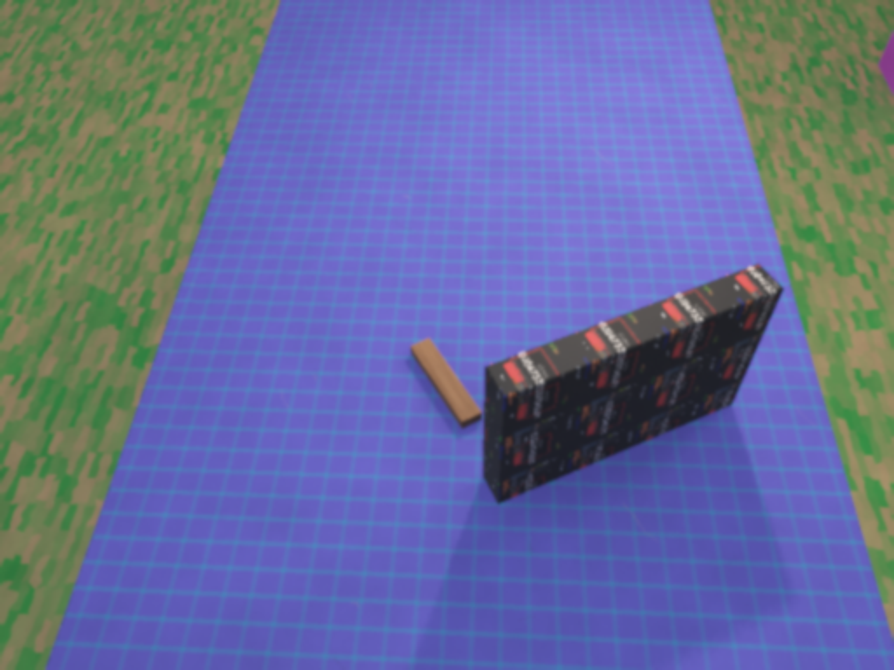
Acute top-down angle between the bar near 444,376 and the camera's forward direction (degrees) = 28
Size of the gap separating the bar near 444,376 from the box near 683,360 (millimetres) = 42
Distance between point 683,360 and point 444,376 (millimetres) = 188
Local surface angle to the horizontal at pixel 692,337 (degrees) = 90
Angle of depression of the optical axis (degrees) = 51
